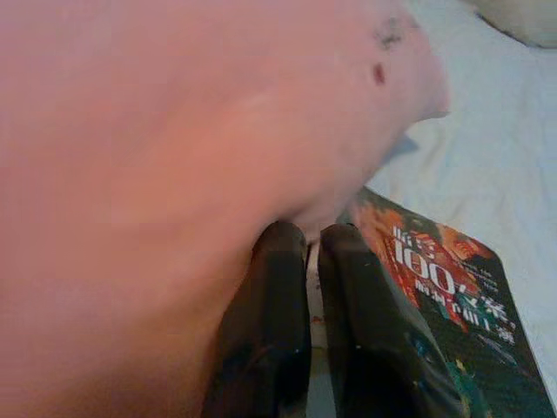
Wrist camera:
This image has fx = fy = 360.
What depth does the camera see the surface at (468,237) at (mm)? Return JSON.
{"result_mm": 265}
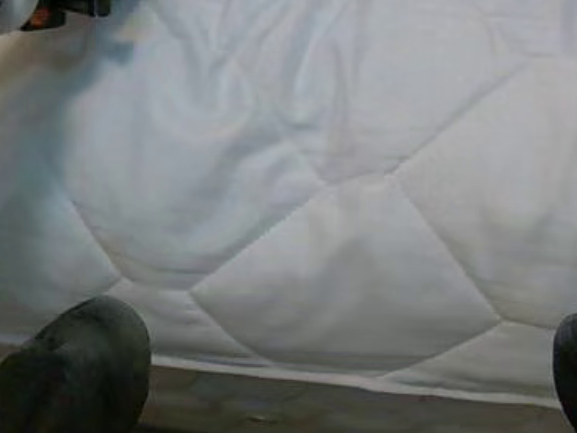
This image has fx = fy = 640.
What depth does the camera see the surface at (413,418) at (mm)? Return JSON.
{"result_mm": 404}
